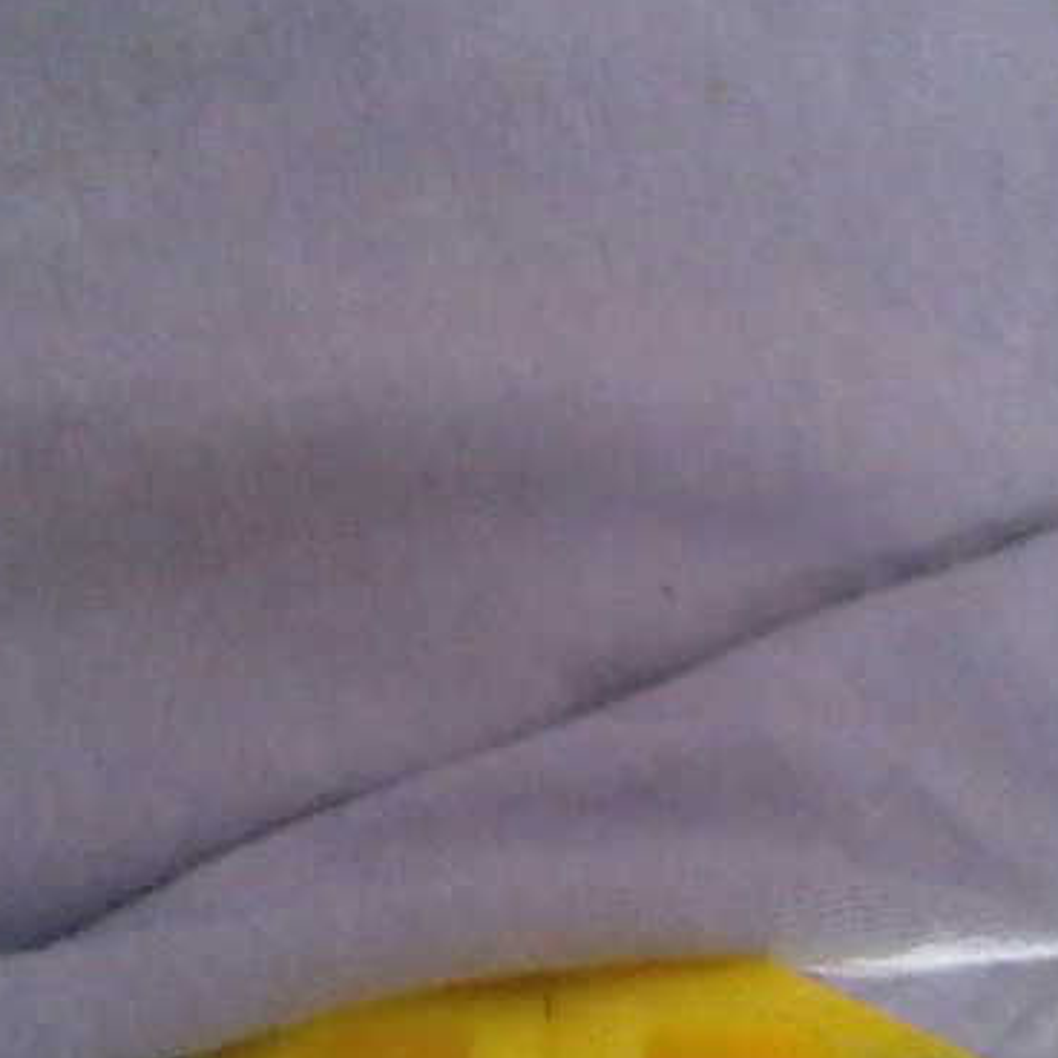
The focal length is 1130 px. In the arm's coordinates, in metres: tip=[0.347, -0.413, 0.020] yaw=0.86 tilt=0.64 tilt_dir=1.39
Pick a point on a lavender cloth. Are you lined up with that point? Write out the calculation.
Lavender cloth: at (349, 458)
Going straight down, the gripper lands at: (519, 930)
Error right in the image ≈ -0.015 m
Error up in the image ≈ 0.042 m
Image right, in the arm's axes = (cos(yaw), sin(yaw)) = (cos(0.86), sin(0.86)) = (0.652, 0.758)
Image up, in the arm's axes = (-sin(yaw), cos(yaw)) = (-0.758, 0.652)
Move = error right × image right + error up × image up = -0.015 × (0.652, 0.758) + 0.042 × (-0.758, 0.652) = (-0.042, 0.016) m
Goal = tip + move = (0.347, -0.413) + (-0.042, 0.016) = (0.305, -0.397) m
Length of the move = √((-0.042)² + 0.016²) = 0.045 m
Lined up (within 0.02 m)? 0.045 ≥ 0.02, so no
